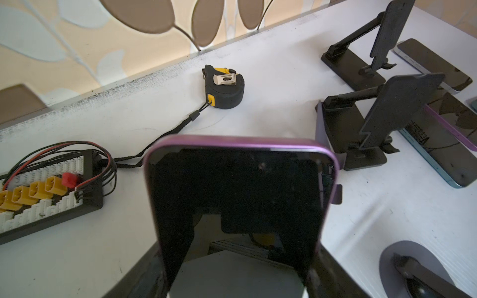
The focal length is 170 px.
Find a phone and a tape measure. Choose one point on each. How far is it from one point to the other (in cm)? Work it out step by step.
Phone: pixel (410, 49), depth ≈ 37.2 cm
Tape measure: pixel (224, 83), depth ≈ 25.1 cm
Offset in the image plane ≈ 42.3 cm
Depth offset = 37.2 - 25.1 = 12.1 cm
Total distance = sqrt(offset in the image plane^2 + depth offset^2) = sqrt(42.3^2 + 12.1^2) = 44.0 cm
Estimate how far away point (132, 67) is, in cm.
30.4
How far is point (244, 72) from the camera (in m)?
0.314
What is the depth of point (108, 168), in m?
0.192
